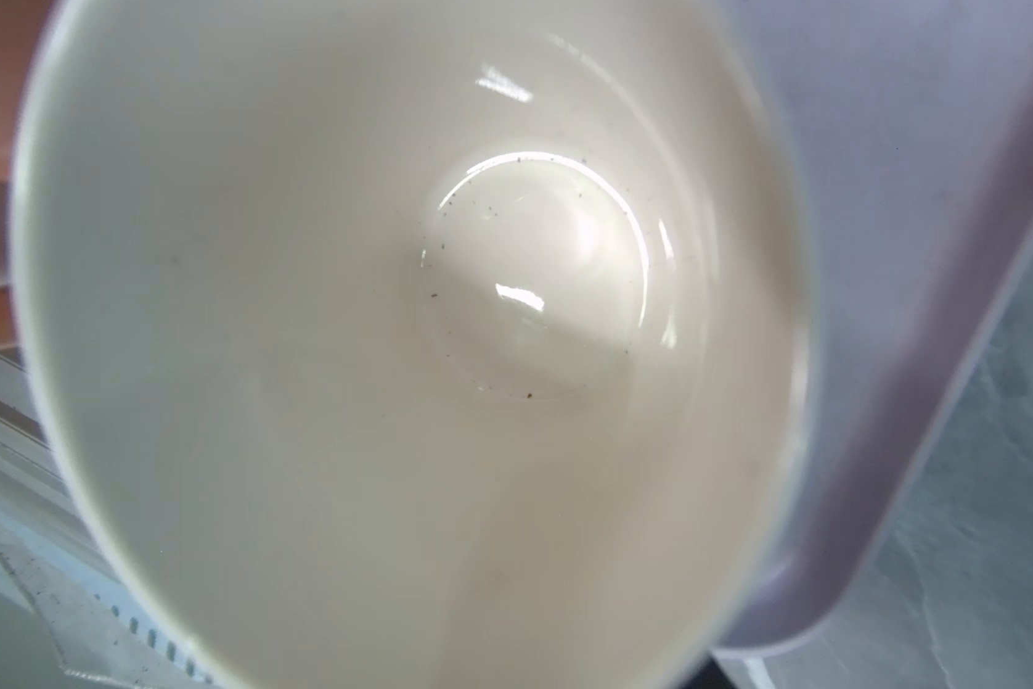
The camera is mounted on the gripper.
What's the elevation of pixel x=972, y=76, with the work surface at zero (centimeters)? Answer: 0.0 centimeters
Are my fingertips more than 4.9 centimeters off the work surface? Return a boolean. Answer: false
